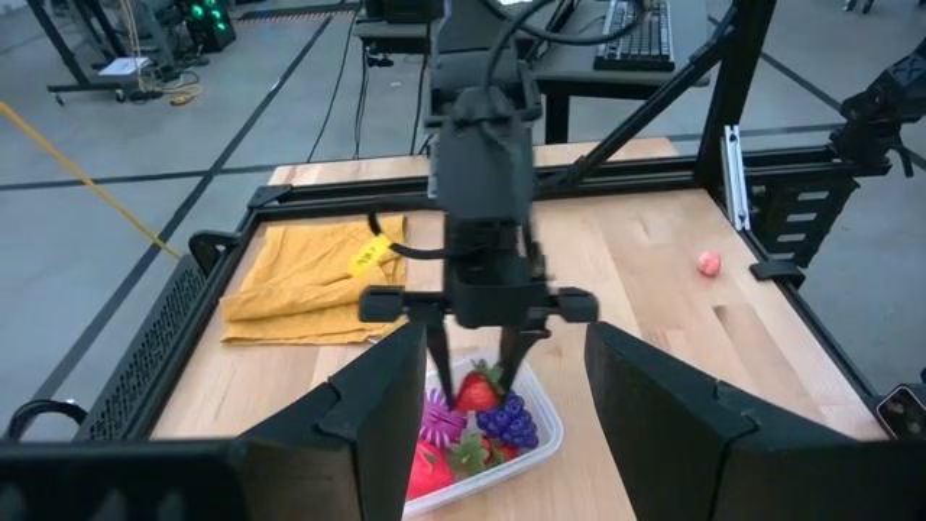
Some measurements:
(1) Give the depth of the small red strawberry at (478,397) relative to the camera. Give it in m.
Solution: Roughly 0.38 m.
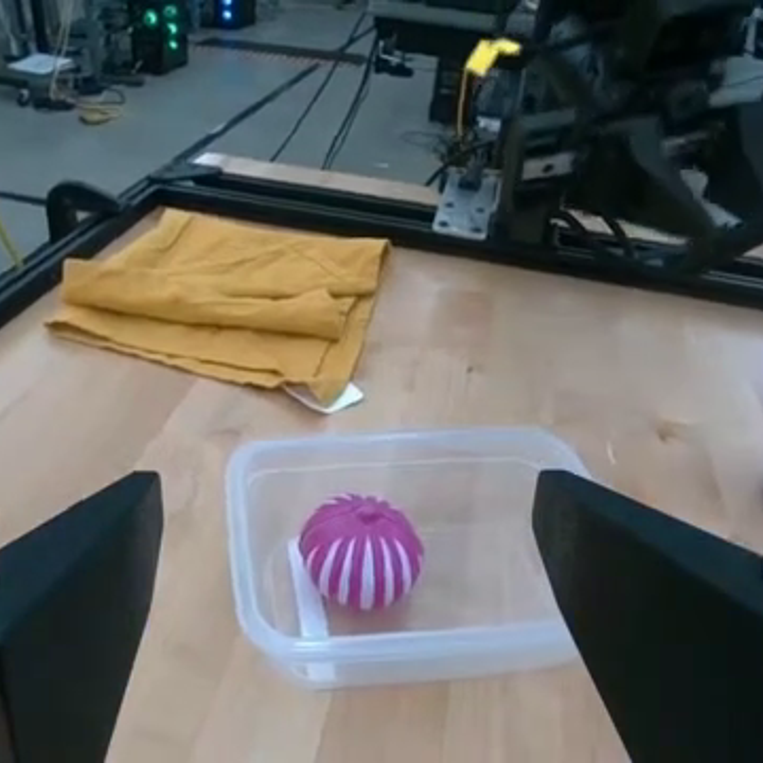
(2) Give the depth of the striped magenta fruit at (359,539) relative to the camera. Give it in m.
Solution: Roughly 0.30 m.
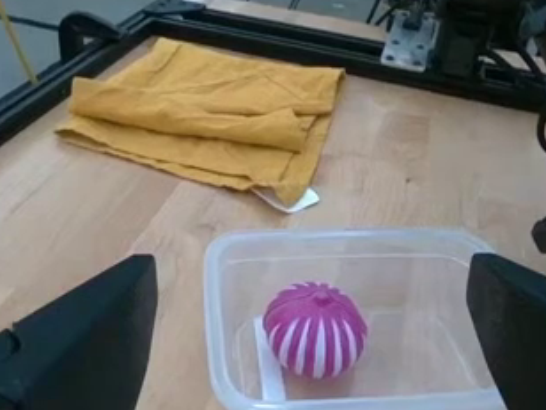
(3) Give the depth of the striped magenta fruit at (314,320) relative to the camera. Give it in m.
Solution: Roughly 0.30 m.
